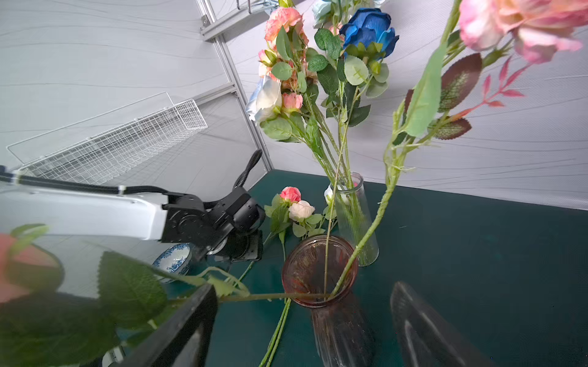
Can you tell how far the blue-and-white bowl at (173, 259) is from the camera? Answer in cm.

63.8 cm, roughly.

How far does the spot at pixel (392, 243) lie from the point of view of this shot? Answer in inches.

That's 20.4 in.

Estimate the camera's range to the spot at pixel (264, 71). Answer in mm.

About 371 mm from the camera.

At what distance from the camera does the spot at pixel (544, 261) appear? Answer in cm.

Depth: 39.6 cm.

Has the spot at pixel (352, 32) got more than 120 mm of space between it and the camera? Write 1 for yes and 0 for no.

1

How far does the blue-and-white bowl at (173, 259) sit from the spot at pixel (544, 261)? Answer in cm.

They're about 90.1 cm apart.

